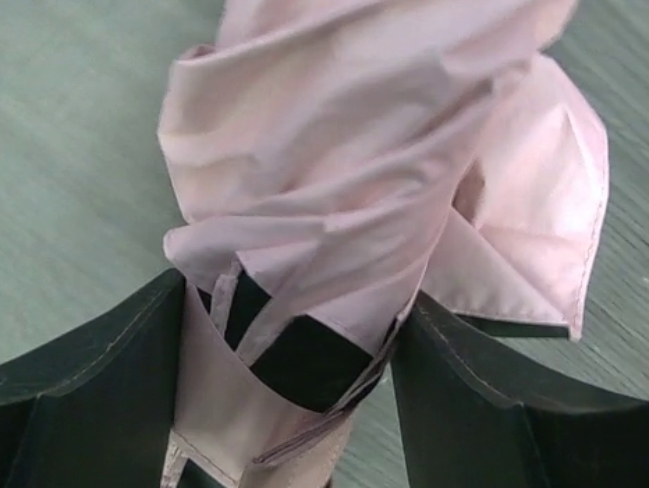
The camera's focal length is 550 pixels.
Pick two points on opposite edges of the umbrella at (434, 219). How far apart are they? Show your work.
Actual size ≈ 10.7 cm
Endpoints: (183, 218), (601, 221)
Size in the image = √((601 - 183)² + (221 - 218)²) = 418 px
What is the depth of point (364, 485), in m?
0.18
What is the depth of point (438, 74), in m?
0.11
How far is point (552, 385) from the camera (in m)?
0.07
